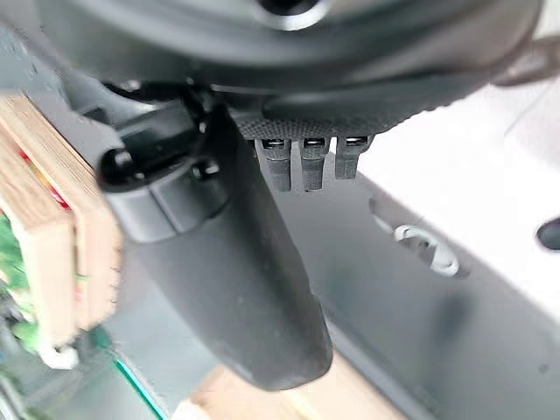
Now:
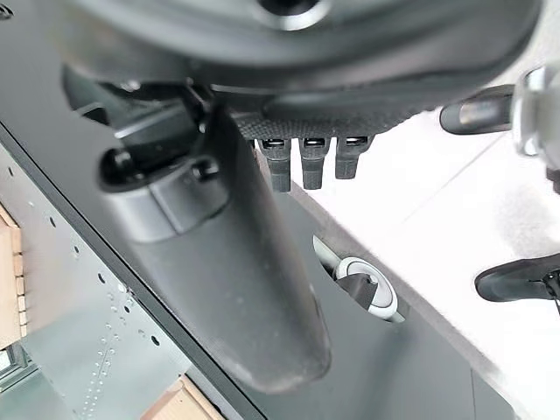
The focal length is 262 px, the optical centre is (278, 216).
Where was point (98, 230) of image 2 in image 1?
hidden
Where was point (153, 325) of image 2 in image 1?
hidden
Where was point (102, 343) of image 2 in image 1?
hidden
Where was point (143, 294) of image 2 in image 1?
hidden
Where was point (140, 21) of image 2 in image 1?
on the gripper
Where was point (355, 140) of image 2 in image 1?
on the gripper
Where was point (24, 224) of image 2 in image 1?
hidden
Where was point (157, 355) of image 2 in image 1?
hidden
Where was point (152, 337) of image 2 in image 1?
hidden
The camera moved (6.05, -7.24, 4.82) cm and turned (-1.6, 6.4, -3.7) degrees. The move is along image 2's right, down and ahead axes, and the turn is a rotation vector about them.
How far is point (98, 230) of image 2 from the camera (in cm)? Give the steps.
Same point in image 1: hidden, so can't triangulate
Depth ~ 32.4 cm
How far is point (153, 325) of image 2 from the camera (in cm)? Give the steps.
Same point in image 1: hidden, so can't triangulate
Depth ~ 27.3 cm
